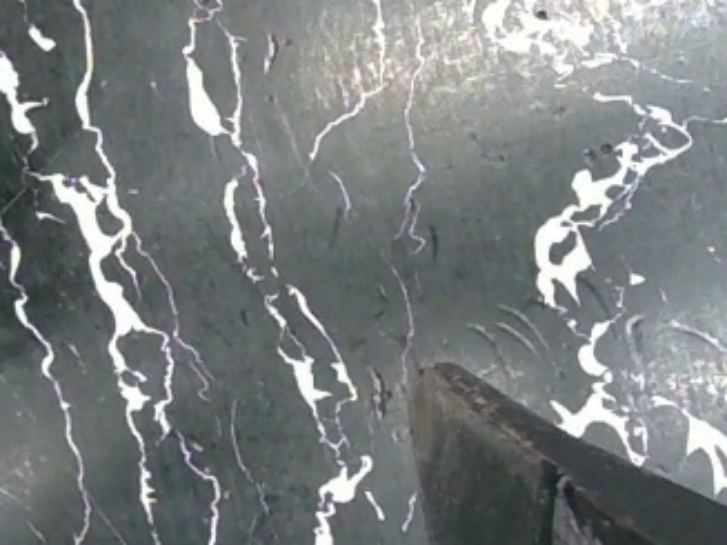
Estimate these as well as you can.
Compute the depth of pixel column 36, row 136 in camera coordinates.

About 33.4 centimetres.

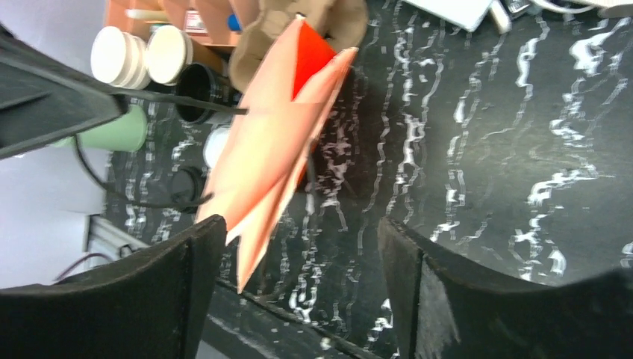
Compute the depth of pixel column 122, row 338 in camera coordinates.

About 7.0 centimetres.

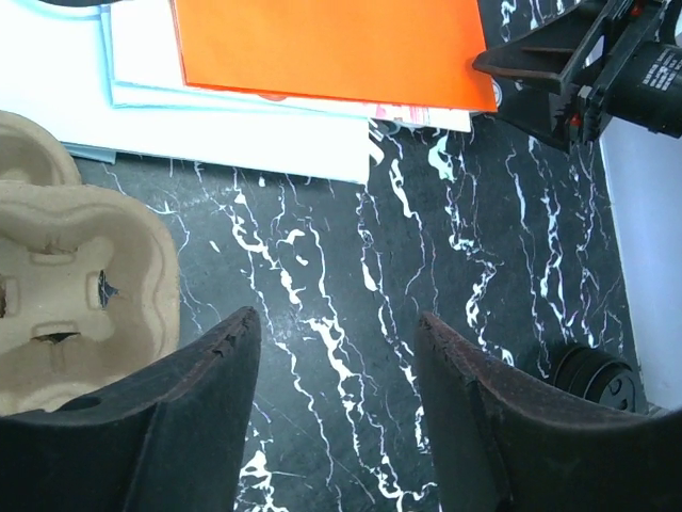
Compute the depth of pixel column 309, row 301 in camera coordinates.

About 37.1 centimetres.

